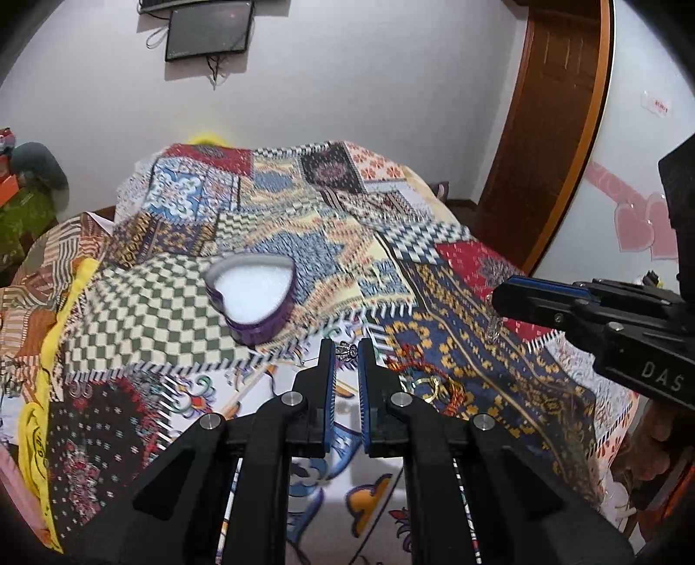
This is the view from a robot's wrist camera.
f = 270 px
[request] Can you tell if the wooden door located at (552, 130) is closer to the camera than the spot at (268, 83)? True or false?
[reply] false
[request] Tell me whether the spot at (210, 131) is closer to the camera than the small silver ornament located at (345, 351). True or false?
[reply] false
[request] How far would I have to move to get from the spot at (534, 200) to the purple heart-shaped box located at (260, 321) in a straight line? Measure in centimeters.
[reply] Approximately 193.9 cm.
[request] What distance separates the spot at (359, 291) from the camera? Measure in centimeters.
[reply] About 26.1 cm.
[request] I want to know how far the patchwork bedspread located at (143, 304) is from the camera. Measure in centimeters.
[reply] 23.2 cm from the camera.
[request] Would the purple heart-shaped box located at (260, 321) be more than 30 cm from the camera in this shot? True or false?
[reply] false
